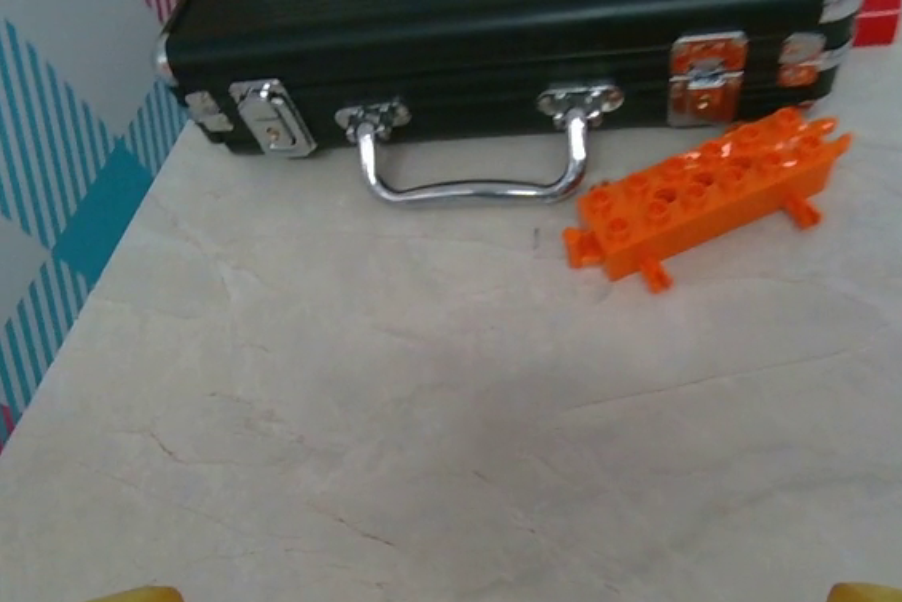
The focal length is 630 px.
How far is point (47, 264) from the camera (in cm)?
34.8
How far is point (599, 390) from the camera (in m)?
0.23
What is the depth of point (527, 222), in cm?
27.7
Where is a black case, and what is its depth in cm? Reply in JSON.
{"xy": [463, 64], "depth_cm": 26.2}
